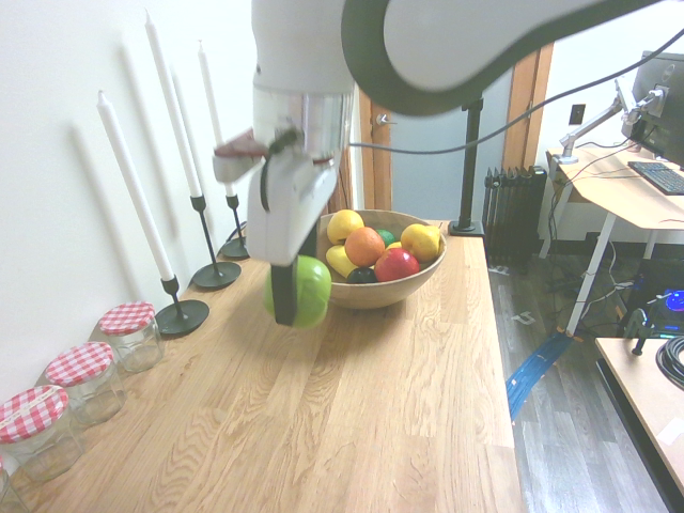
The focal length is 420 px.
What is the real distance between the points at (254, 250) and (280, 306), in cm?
10.6
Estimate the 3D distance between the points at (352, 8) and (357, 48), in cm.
2.3
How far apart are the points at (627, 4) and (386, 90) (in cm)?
14.6
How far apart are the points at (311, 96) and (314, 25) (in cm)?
5.5
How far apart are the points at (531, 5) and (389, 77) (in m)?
0.087
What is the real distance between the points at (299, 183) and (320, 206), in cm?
9.7
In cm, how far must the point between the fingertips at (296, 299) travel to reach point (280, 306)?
4.8
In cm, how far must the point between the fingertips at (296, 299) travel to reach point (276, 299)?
5.3
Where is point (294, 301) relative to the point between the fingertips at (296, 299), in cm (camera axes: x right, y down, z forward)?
0.4, -0.3, -5.4
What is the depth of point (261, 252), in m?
0.337
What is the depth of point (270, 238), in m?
0.330
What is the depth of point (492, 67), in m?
0.252
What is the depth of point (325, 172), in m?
0.443
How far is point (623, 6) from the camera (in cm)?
24.6
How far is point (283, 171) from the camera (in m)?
0.323
